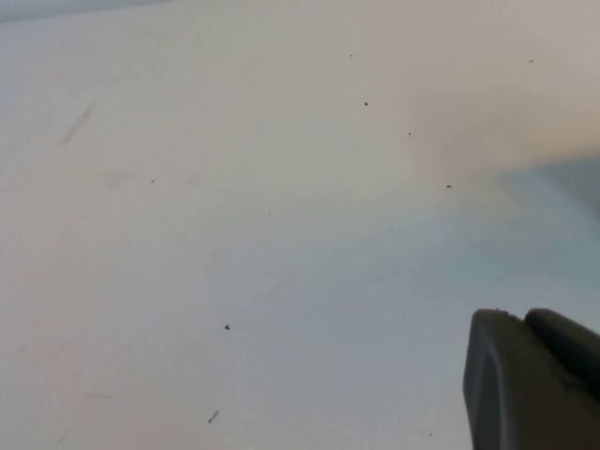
Figure out whether point column 493, row 137 or point column 493, row 260 is nearer the camera.
[1] point column 493, row 260 [2] point column 493, row 137
1
how far between point column 515, row 242 and point column 493, row 137
[1] 48 millimetres [2] 182 millimetres [3] 93 millimetres [4] 354 millimetres
3
Which one's further back, point column 344, row 151 or point column 515, row 242?
[1] point column 344, row 151 [2] point column 515, row 242
1
Looking at this photo, is point column 535, row 179 farther from the camera than point column 271, row 54?
[1] Yes [2] No
2
Say how far point column 412, row 286 is from point column 535, row 179.
[1] 70 millimetres [2] 180 millimetres [3] 288 millimetres [4] 112 millimetres
4
Could you estimate how far point column 412, row 286 is from the camera?
[1] 306 millimetres [2] 159 millimetres
1
